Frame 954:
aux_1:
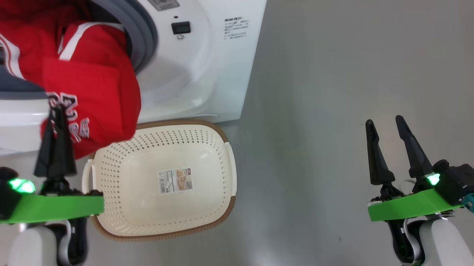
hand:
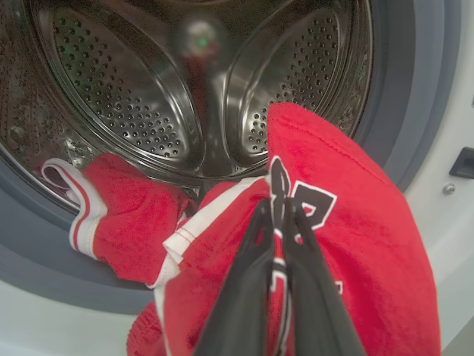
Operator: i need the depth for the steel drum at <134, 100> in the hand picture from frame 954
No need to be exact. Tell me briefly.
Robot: 541mm or so.
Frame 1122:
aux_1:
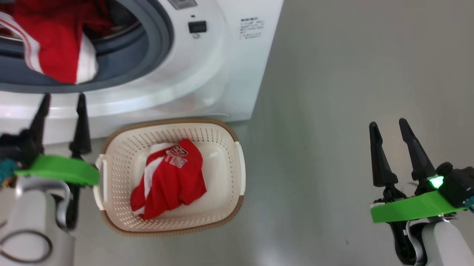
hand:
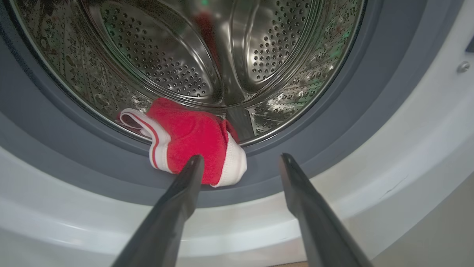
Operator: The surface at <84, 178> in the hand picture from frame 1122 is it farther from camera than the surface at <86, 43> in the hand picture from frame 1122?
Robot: no
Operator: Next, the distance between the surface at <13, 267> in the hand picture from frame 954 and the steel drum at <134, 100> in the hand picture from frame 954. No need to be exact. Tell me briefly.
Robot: 384mm or so.
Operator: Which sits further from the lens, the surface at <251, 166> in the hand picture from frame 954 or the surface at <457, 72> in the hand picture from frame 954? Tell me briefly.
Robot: Looks like the surface at <251, 166> in the hand picture from frame 954.
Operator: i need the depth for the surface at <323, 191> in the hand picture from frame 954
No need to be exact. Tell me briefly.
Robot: About 108mm from the camera.
